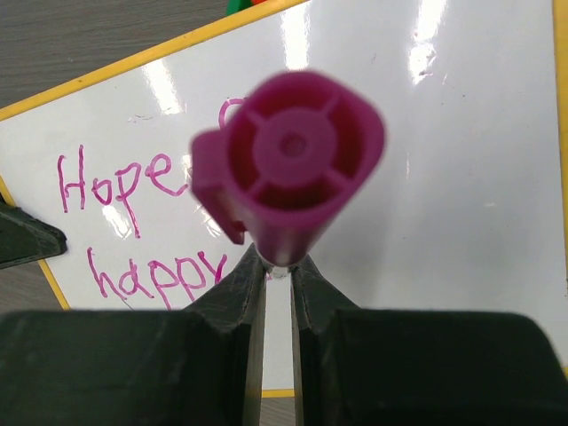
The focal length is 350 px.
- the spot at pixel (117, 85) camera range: 0.171 m.
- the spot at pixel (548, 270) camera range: 0.152 m.
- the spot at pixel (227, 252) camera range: 0.190 m.
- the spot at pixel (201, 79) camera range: 0.161 m.
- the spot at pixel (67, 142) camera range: 0.190 m.
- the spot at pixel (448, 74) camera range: 0.138 m.
